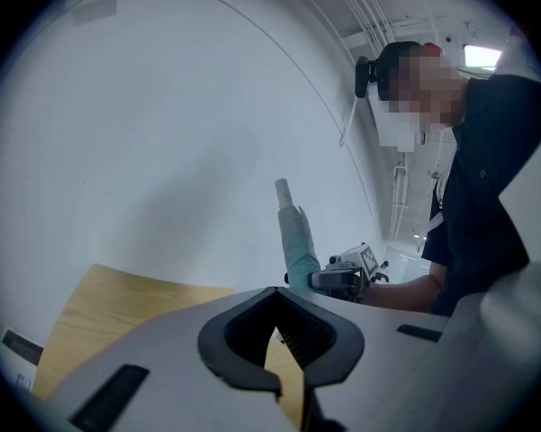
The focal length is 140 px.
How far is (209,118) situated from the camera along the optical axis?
0.441 meters

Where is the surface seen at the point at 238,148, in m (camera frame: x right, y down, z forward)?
(-0.140, -0.291, 0.542)

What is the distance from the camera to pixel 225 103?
462 millimetres

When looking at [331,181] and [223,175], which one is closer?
[223,175]

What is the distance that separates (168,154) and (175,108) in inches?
6.85

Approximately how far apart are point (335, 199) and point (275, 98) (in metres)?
0.917

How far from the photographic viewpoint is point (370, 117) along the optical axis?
4.809 ft

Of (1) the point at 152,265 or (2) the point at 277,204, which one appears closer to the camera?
(1) the point at 152,265

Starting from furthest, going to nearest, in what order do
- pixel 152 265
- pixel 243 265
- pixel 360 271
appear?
pixel 243 265, pixel 152 265, pixel 360 271

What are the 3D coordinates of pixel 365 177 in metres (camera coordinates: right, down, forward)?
(1.338, -0.552, 1.656)

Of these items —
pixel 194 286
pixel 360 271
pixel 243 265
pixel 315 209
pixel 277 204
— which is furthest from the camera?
pixel 315 209

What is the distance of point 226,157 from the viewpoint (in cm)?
52.1

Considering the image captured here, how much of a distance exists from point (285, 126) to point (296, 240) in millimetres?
695

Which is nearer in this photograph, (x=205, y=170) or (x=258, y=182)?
(x=205, y=170)

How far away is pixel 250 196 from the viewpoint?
62.4cm

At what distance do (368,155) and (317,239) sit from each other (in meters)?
1.687

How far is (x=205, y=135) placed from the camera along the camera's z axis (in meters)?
0.451

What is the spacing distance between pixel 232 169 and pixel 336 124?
1.035 m

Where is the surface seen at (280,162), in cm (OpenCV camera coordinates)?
(5.1, -28.6, 69.5)

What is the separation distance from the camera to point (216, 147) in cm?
48.7

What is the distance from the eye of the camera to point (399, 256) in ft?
13.443

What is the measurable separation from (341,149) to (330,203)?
529 millimetres

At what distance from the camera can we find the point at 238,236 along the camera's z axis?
2.031 ft
